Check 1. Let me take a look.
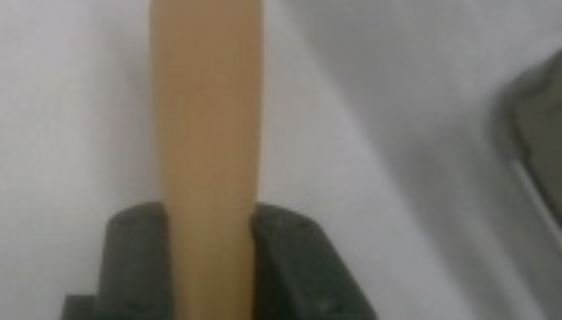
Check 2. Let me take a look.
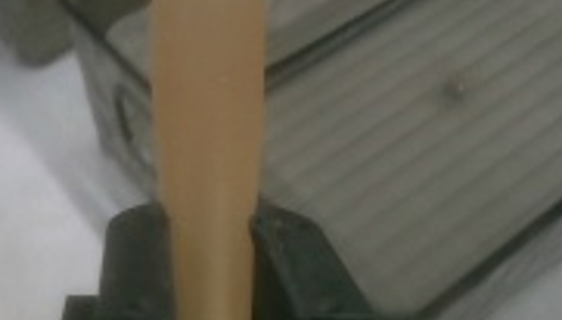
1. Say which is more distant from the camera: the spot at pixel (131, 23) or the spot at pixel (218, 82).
the spot at pixel (131, 23)
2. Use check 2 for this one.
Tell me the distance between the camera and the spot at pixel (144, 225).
9.0 cm
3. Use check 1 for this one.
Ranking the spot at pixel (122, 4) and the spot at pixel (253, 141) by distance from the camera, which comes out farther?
the spot at pixel (122, 4)
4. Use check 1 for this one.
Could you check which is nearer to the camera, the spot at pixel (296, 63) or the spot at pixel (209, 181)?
the spot at pixel (209, 181)
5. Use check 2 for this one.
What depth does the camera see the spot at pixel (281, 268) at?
8.0 cm
